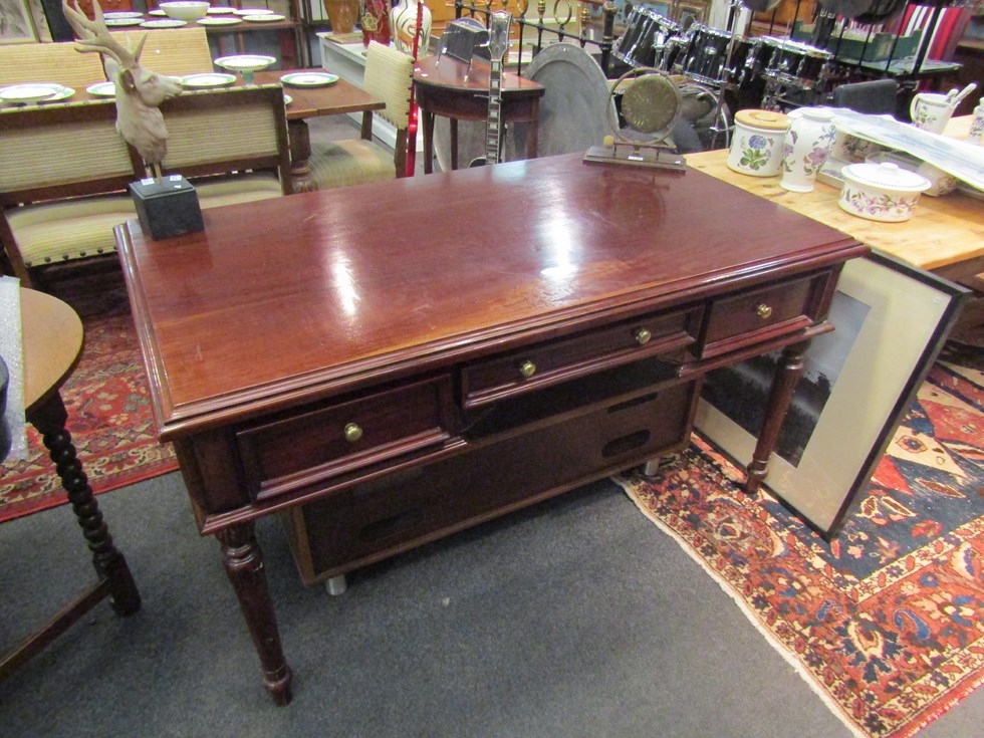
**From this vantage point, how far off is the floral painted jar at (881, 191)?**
2.01 m

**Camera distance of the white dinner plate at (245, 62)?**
3.46 m

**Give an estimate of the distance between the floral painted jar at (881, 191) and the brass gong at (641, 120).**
0.64 m

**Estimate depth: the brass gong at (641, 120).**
2.18 m

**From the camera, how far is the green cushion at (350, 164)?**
3.38 m

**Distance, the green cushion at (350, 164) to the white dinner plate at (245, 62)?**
0.66 m

